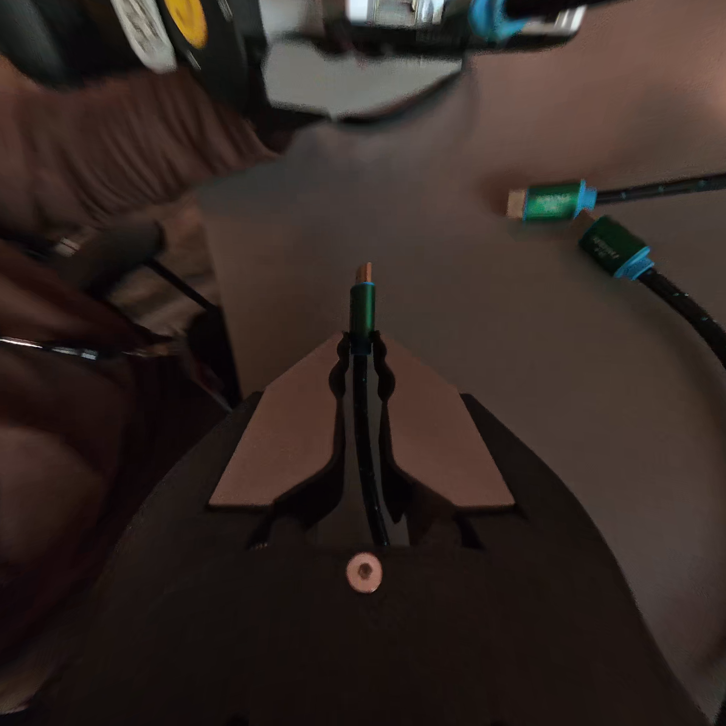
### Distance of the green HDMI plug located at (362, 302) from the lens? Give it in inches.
5.4 inches

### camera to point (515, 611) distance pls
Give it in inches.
1.8 inches

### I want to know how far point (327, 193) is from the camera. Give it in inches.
9.3 inches

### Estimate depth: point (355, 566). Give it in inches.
2.0 inches

